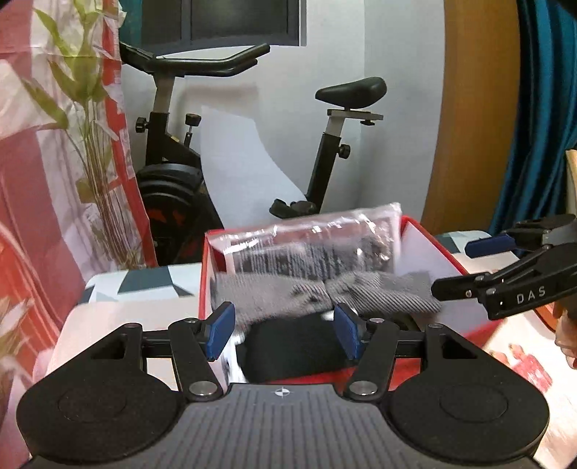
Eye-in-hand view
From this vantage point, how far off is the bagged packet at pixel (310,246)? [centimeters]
It's roughly 35.7 centimeters from the lens.
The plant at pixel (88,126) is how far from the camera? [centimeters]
The depth is 44.0 centimeters.
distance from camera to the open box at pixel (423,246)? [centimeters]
It's about 36.7 centimeters away.
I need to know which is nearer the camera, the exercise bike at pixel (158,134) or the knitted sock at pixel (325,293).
The knitted sock, it seems.
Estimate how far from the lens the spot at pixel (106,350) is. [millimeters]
Around 71 millimeters.
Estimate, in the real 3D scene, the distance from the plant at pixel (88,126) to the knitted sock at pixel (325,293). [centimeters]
My estimate is 57.9 centimeters.
